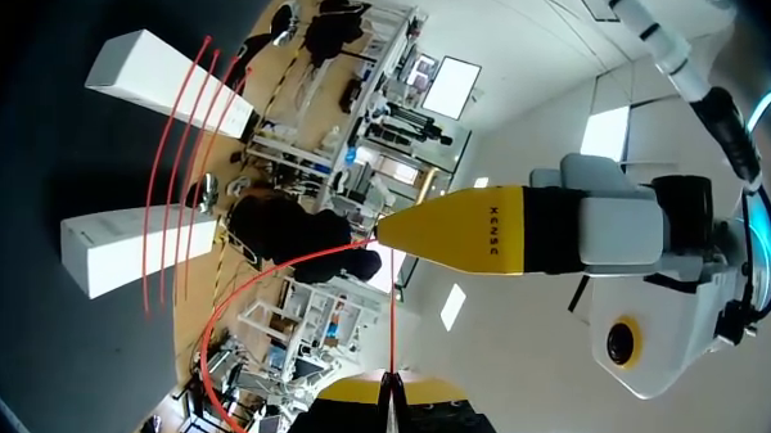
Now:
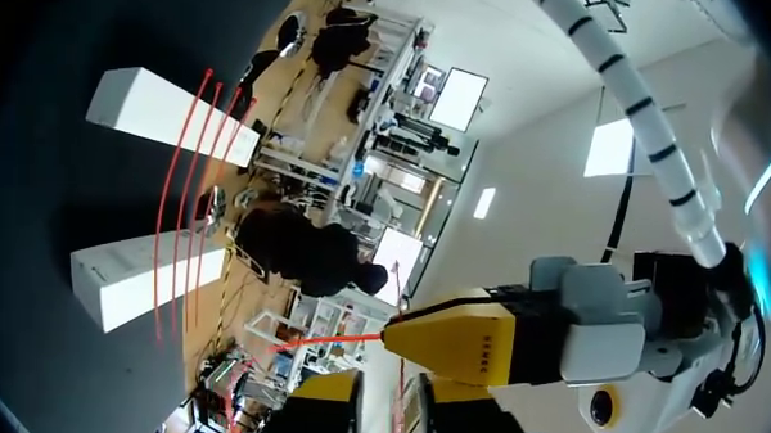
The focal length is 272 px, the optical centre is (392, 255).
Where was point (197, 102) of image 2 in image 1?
[194, 67]
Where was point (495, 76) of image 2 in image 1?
[488, 65]
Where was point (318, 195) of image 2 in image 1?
[310, 185]
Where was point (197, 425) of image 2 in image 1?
[192, 418]
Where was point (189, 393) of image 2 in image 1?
[183, 385]
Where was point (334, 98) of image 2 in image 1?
[327, 87]
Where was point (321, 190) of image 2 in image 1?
[314, 178]
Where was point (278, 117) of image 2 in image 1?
[270, 106]
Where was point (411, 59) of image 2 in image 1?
[404, 47]
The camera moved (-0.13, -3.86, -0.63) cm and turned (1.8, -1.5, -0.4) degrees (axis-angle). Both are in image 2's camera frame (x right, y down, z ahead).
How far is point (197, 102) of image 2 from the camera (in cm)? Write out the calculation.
Same point in image 1: (194, 67)
Lens distortion: too large to triangulate
Depth by eye ≈ 21.4 cm
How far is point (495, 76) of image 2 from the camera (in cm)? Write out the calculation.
Same point in image 1: (488, 65)
Lens distortion: too large to triangulate
Depth by eye ≈ 285.9 cm
